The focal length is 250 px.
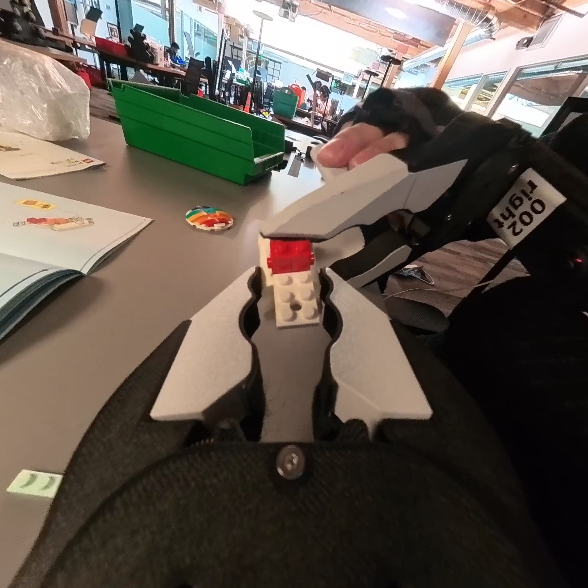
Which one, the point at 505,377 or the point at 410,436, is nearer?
the point at 410,436

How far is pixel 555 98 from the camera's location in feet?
13.20

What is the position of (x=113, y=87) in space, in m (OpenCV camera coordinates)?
(-0.329, -0.376, 0.449)

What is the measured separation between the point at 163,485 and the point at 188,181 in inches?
19.33

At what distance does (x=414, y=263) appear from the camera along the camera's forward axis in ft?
7.70

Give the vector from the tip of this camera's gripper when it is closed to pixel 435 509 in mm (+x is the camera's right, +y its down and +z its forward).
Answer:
(25, 54, -108)

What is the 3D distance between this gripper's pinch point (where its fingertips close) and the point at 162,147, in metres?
0.51

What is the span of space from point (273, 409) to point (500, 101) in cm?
680.5

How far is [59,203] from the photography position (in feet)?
0.95

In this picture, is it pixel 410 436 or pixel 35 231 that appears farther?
pixel 35 231

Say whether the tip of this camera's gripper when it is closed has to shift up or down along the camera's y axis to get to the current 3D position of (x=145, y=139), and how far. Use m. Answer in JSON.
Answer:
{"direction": "up", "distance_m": 0.292}

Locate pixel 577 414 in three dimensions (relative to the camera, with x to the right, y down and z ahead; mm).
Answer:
(175, 74, 152)

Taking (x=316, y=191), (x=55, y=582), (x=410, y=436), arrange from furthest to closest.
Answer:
(x=316, y=191)
(x=410, y=436)
(x=55, y=582)

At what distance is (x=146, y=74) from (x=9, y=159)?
487.5 centimetres

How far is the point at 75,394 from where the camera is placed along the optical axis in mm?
146

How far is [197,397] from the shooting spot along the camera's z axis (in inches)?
2.61

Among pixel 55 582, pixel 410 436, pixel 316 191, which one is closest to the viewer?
pixel 55 582

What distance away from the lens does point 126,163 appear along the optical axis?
16.96 inches

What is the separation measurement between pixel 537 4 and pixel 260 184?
671.7 cm

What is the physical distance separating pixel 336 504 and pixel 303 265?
78 mm

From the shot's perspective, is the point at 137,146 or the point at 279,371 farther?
the point at 137,146

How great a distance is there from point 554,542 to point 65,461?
0.27m

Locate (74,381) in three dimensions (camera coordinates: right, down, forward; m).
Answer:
(-0.135, 0.054, 0.152)

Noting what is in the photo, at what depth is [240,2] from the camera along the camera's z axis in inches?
187.62

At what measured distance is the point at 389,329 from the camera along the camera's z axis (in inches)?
3.54

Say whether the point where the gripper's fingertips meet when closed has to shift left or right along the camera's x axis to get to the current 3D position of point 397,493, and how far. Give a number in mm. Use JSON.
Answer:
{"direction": "right", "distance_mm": 19}

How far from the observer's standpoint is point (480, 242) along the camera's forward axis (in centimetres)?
342.6
